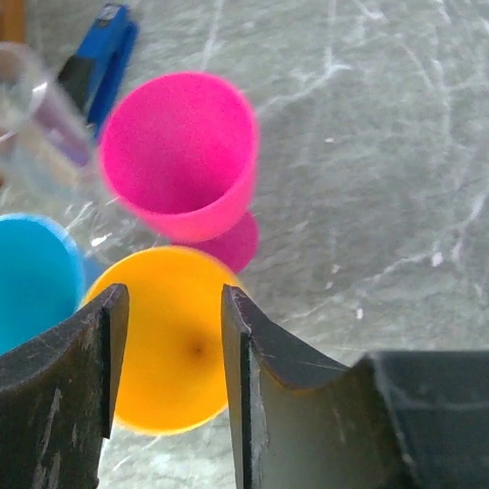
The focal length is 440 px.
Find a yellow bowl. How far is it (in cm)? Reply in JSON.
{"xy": [169, 287], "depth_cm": 23.6}
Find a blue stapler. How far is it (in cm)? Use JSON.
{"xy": [95, 66], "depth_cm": 39.3}
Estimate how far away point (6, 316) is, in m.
0.259
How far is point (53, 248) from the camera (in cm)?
25.4
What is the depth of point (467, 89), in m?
0.383
